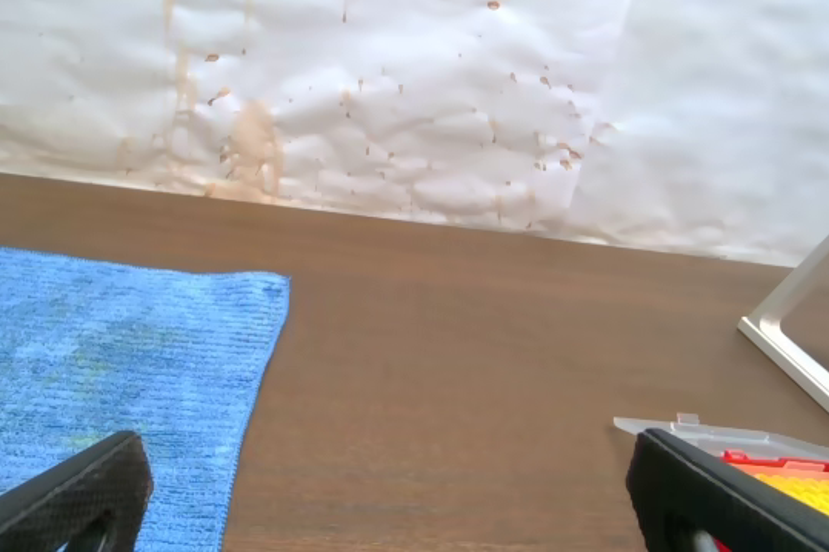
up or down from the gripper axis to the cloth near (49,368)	down
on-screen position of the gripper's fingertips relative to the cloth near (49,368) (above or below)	below
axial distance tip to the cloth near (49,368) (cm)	17.8
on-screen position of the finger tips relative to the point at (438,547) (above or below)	above
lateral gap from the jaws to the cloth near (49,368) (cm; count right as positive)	-22.6
